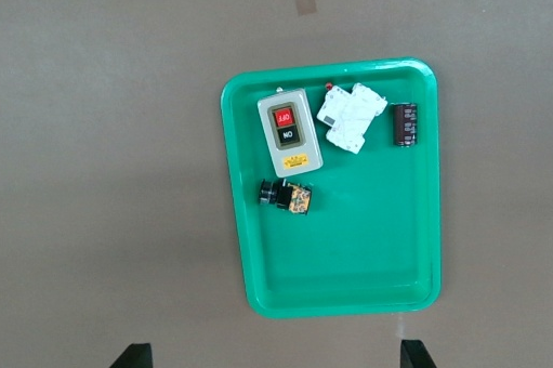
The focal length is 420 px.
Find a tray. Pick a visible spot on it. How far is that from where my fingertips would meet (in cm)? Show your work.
Where the fingertips would meet: pixel (279, 349), depth ≈ 16.4 cm
Tray: pixel (363, 255), depth ≈ 58.3 cm
Forward = object depth - fingertip depth = 58.3 - 16.4 = 41.9 cm
Right of the fingertips ≈ 9.0 cm
Down from the fingertips ≈ 2.8 cm
Total distance = √(forward² + right² + down²) = √(41.9² + 9.0² + 2.8²) = 42.9 cm
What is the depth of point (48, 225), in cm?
60.1
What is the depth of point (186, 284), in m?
0.610
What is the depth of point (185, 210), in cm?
58.3
